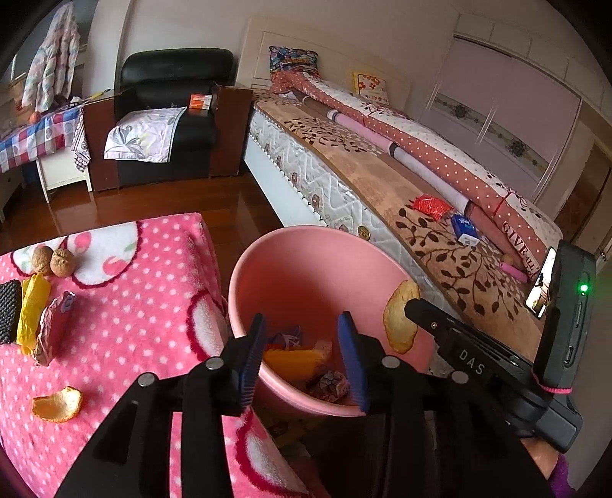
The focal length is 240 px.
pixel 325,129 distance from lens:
77.9 cm
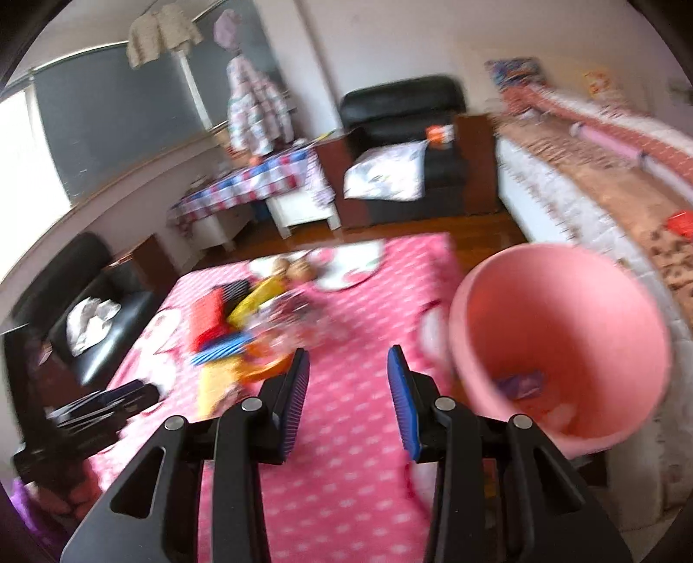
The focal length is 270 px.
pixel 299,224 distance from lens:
180.9 cm
